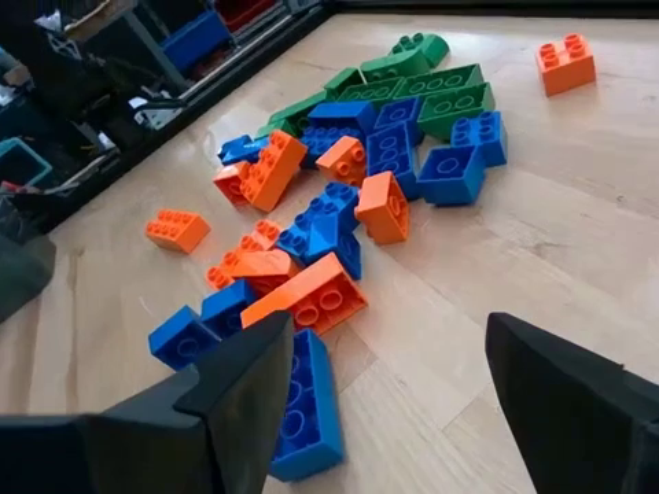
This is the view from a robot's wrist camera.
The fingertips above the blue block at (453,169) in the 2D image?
No.
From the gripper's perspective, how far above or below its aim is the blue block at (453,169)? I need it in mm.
In the wrist camera image, the vertical offset of the blue block at (453,169) from the gripper's pointing line is 7 mm up.
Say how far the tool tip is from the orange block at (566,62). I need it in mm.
From the fingertips, the distance to the orange block at (566,62) comes to 266 mm.
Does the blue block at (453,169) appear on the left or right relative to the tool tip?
From the hand's current position, the blue block at (453,169) is to the right.
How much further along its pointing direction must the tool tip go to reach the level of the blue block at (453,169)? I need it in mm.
For the fingertips to be even with the blue block at (453,169), the arm must advance 173 mm.
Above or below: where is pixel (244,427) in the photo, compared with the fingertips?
Pixel (244,427) appears below the fingertips in the photo.
